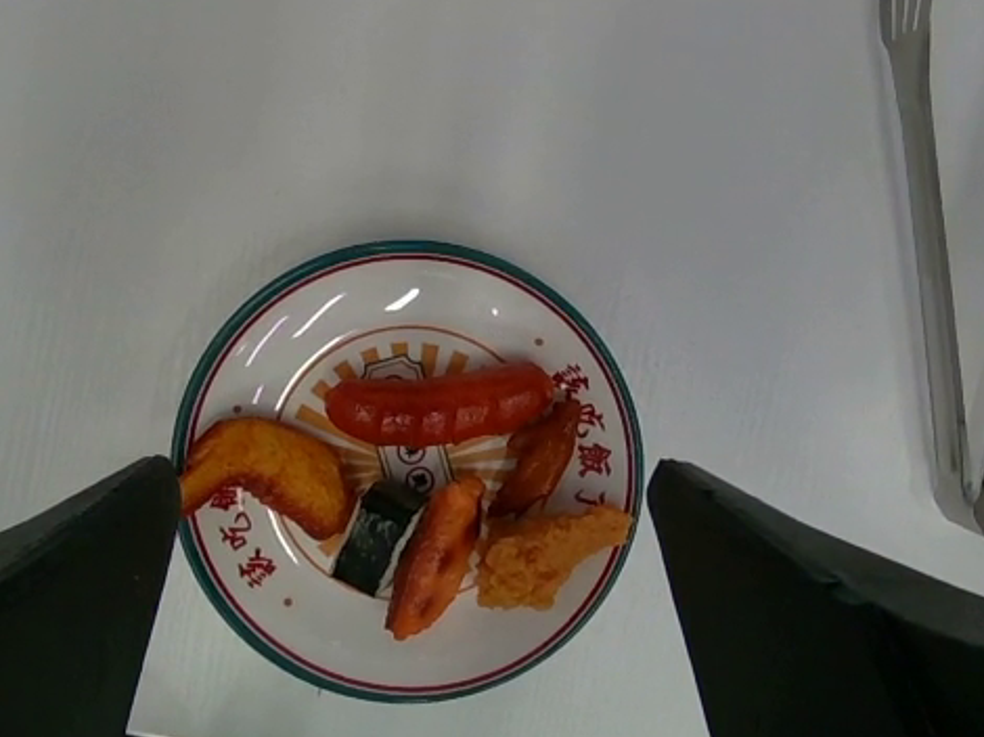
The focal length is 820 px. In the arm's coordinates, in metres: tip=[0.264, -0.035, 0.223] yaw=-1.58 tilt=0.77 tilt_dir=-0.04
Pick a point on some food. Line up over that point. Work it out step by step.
Food: pixel (495, 400)
Going straight down, the gripper lands at: (409, 381)
Offset right in the picture ≈ 0.034 m
Offset up in the picture ≈ -0.007 m
Picture right, in the arm's axes = (cos(yaw), sin(yaw)) = (cos(-1.58), sin(-1.58)) = (-0.009, -1.000)
Picture up, in the arm's axes = (-sin(yaw), cos(yaw)) = (1.000, -0.009)
Move = offset right × picture right + offset up × picture up = 0.034 × (-0.009, -1.000) + (-0.007) × (1.000, -0.009) = (-0.007, -0.034) m
Goal = tip + move = (0.264, -0.035) + (-0.007, -0.034) = (0.257, -0.069) m
Length of the move = √((-0.007)² + (-0.034)²) = 0.035 m
Lined up already (within 0.02 m)? 0.035 ≥ 0.02, so no
